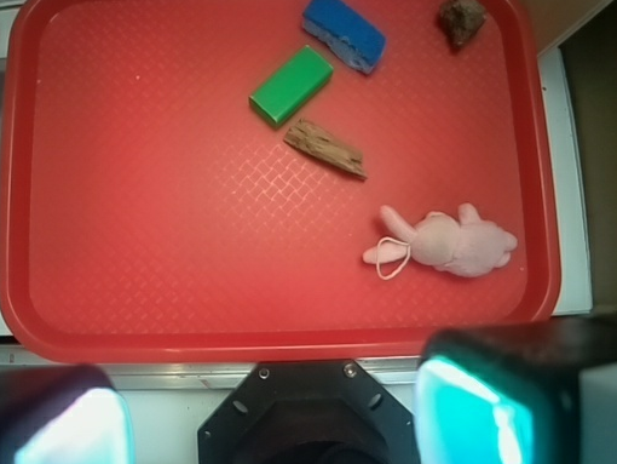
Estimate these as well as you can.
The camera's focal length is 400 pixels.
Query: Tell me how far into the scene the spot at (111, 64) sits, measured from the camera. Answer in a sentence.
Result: The distance between the lens and the spot at (111, 64) is 0.297 m.
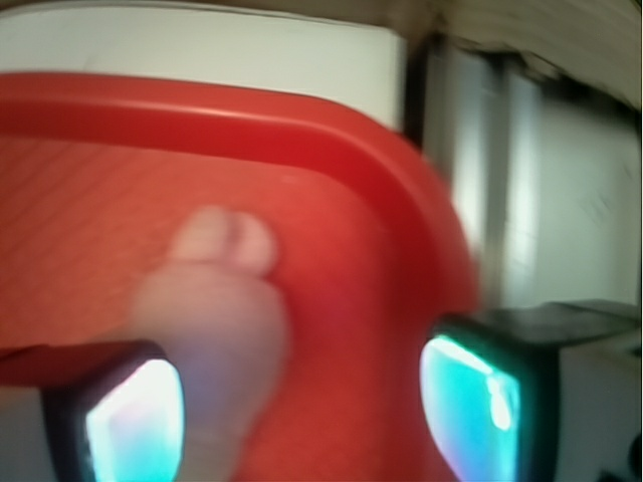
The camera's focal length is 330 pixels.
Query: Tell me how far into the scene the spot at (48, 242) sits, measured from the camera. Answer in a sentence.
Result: The distance between the lens and the spot at (48, 242) is 0.108 m.
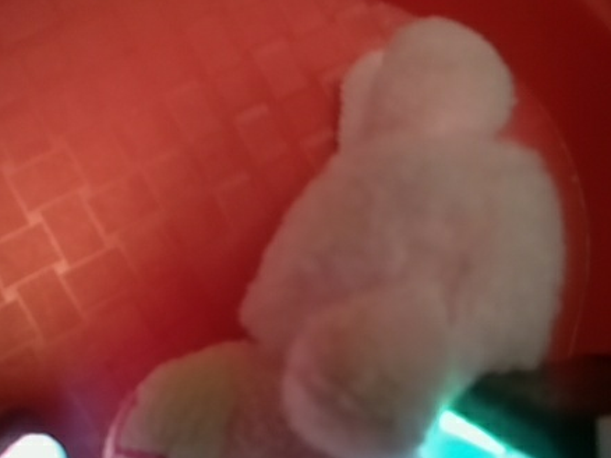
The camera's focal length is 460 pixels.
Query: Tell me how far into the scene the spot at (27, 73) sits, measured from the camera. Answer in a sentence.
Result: The distance between the lens and the spot at (27, 73) is 0.071 m.
